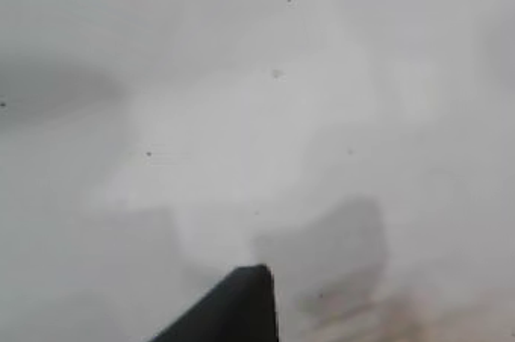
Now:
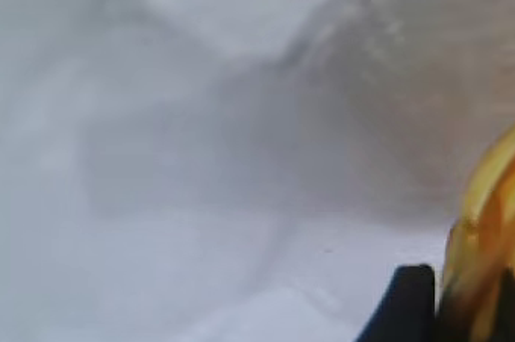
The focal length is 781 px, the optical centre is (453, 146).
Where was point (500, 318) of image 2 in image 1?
on the gripper
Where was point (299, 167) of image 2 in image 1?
out of view
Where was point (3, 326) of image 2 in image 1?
out of view
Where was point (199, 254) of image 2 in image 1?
out of view
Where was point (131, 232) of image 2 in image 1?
out of view
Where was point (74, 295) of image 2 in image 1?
out of view
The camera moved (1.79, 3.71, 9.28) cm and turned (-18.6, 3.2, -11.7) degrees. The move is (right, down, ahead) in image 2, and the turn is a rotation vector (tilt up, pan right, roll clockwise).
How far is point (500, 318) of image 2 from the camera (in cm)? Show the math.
Match in image 1: it moves with the camera, so can't triangulate
Estimated depth: about 10.1 cm
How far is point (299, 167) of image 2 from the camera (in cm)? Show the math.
Match in image 1: out of view, so can't triangulate
Estimated depth: about 18.9 cm
